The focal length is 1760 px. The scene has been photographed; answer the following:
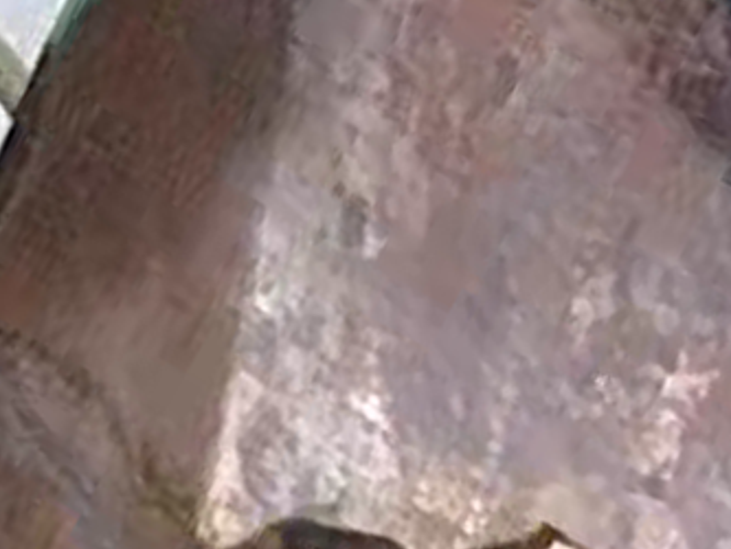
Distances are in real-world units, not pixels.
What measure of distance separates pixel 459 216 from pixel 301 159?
0.160 ft

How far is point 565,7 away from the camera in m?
0.473

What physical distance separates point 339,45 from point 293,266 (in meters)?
0.068

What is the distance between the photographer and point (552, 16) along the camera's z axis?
0.475 meters

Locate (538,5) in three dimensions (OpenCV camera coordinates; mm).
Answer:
(47, -72, 474)

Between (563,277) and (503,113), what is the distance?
51 mm

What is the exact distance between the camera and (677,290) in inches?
19.65

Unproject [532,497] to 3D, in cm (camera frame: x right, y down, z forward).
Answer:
(4.9, 6.6, 51.8)

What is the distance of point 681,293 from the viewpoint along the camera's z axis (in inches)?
19.64

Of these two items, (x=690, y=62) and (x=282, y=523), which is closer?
(x=690, y=62)

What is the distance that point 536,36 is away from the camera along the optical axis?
1.574ft

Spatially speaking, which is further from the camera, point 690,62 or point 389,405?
point 389,405

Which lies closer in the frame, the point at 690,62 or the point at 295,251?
the point at 690,62

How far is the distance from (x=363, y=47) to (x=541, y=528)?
149mm

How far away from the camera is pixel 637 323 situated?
505mm

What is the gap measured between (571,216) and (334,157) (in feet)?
0.230

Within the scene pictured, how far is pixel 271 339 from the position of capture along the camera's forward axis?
1.723ft

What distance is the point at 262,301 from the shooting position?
523mm

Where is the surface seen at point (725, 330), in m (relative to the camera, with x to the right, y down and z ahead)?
(0.103, 0.016, 0.499)

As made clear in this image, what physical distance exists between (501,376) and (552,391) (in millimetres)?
15

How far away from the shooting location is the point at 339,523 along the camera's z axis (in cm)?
52.8
